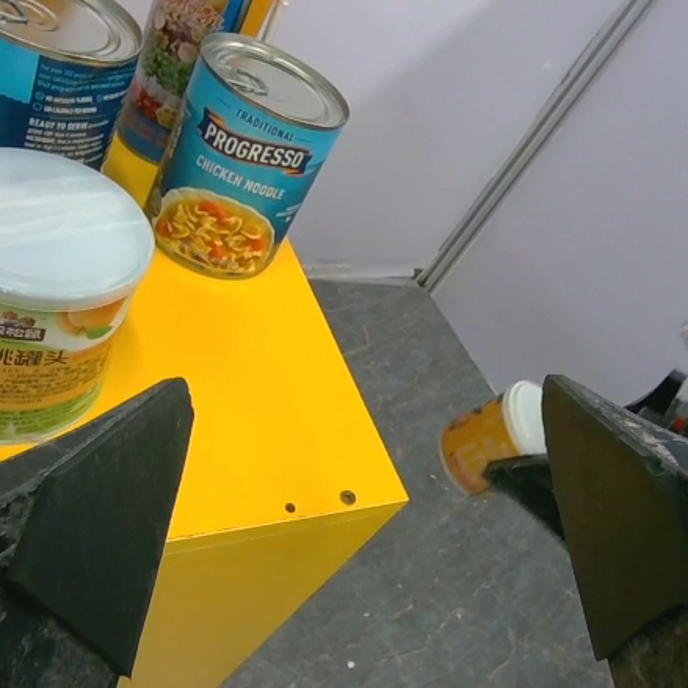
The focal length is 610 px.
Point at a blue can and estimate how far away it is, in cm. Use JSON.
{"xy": [246, 155], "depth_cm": 31.0}
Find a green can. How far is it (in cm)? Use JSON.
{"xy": [19, 296], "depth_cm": 18.6}
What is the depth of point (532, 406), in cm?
42.3
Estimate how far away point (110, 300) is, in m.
0.21
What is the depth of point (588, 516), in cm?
11.5
